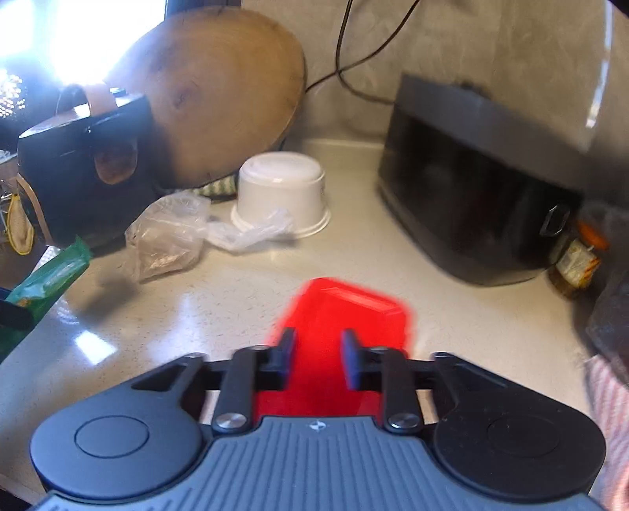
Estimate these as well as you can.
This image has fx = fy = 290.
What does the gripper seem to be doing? Reaching for a flat red object
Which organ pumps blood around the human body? The heart
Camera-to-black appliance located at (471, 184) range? 28.5 cm
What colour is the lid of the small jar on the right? Orange
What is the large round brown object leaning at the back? A wooden board
